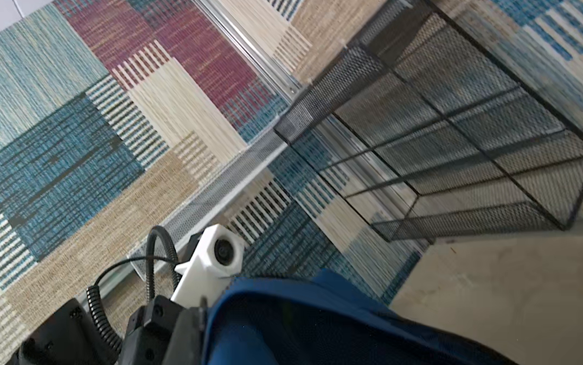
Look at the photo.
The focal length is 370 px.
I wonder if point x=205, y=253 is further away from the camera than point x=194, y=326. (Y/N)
Y

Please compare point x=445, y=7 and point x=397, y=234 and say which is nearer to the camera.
Point x=445, y=7

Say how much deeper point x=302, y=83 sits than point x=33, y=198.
21.0 centimetres

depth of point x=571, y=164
56.0 centimetres

